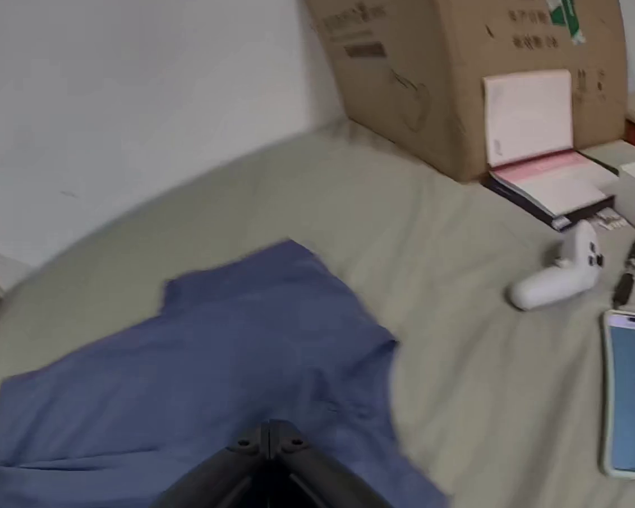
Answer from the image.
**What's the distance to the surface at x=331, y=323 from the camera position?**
~31 centimetres.

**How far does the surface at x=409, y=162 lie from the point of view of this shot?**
~57 centimetres.

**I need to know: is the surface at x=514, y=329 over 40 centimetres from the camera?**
No.

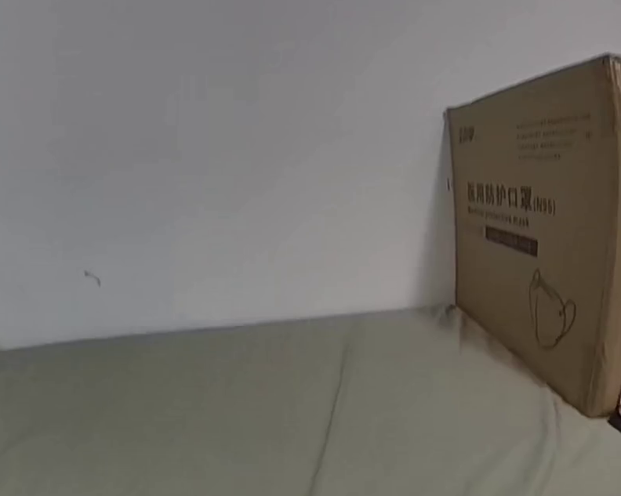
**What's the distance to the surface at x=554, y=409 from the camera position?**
~57 centimetres.

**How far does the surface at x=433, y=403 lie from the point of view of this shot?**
~62 centimetres.

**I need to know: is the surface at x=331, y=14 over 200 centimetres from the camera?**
No.

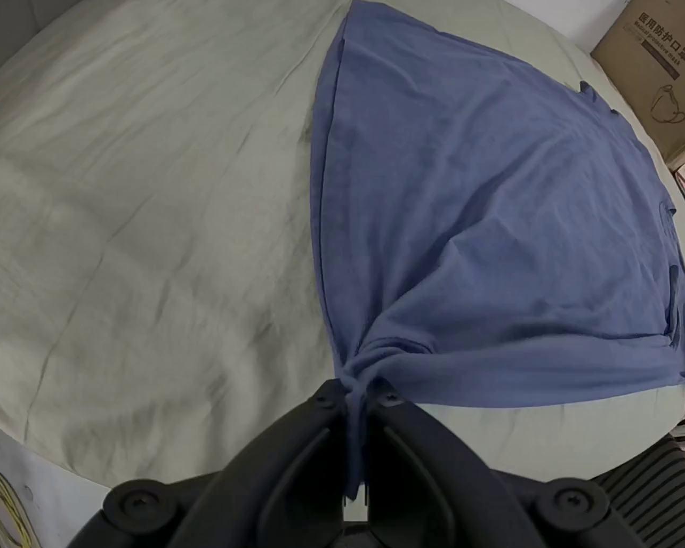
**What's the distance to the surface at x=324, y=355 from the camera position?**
~16 centimetres.

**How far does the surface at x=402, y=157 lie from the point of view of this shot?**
~21 centimetres.

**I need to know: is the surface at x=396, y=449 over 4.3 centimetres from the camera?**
Yes.

